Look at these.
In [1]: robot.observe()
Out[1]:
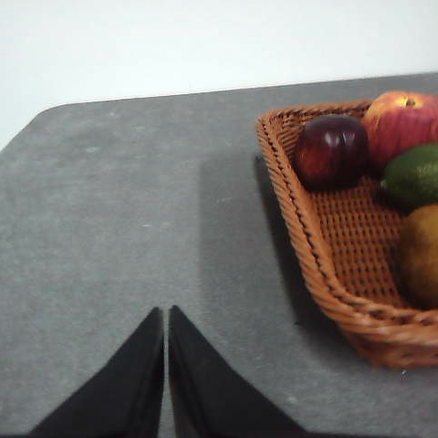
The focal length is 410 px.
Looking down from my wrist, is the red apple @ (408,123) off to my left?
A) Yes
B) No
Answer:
B
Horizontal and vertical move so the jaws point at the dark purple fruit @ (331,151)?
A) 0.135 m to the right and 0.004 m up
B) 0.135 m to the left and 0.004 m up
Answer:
A
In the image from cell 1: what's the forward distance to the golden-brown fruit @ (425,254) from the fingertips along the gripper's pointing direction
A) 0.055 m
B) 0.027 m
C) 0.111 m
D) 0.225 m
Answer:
C
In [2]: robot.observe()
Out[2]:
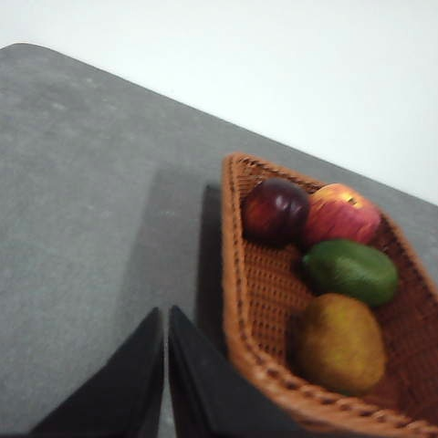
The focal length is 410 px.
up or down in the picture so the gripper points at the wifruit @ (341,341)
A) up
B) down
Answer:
B
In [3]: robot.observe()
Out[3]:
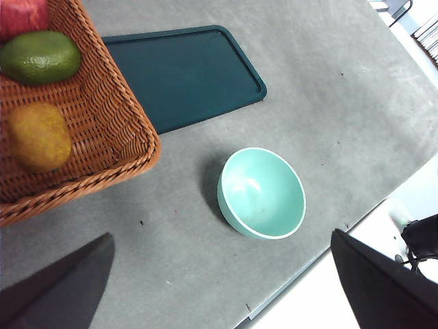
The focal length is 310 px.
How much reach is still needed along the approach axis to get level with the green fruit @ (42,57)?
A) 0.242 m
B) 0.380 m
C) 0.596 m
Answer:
A
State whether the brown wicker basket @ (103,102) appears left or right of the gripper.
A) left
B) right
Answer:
A
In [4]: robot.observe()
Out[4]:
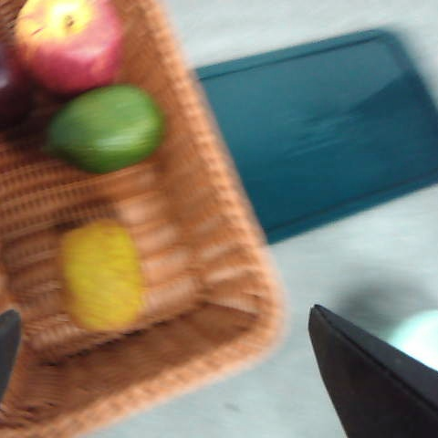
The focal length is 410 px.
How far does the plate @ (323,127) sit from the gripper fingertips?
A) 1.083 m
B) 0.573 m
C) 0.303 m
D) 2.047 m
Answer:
C
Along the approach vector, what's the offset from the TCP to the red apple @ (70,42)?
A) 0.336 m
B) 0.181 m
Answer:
B
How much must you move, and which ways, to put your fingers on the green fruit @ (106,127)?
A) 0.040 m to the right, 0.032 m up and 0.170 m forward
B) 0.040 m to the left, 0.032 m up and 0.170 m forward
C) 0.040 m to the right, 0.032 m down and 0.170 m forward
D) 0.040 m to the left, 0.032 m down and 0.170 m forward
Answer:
B
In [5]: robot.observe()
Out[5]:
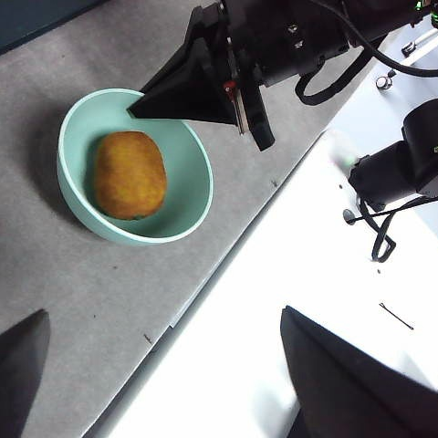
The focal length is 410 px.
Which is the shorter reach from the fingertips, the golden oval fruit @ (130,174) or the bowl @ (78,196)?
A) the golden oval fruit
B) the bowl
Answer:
B
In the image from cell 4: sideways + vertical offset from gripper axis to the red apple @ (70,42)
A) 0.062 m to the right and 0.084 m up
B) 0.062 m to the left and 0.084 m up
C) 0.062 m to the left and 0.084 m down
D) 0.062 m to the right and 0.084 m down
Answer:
B
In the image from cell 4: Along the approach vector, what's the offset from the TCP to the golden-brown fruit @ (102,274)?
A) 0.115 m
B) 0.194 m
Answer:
A
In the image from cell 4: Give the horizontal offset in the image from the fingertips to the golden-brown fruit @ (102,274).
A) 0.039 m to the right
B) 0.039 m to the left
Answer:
B
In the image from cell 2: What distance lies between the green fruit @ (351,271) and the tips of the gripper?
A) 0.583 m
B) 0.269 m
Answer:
B
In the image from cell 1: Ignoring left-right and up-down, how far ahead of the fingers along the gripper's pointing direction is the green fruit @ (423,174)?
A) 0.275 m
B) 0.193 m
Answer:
B
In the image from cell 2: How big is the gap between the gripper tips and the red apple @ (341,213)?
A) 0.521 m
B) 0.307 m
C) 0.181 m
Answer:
B
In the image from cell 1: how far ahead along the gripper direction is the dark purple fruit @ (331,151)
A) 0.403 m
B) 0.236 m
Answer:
B
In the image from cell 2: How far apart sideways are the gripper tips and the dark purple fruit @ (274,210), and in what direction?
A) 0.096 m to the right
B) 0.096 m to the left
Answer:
A
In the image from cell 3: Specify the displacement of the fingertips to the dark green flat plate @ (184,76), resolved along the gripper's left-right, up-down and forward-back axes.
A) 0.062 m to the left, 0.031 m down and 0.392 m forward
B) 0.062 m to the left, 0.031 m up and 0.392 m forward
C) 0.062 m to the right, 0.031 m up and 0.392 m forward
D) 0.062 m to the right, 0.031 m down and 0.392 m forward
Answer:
B
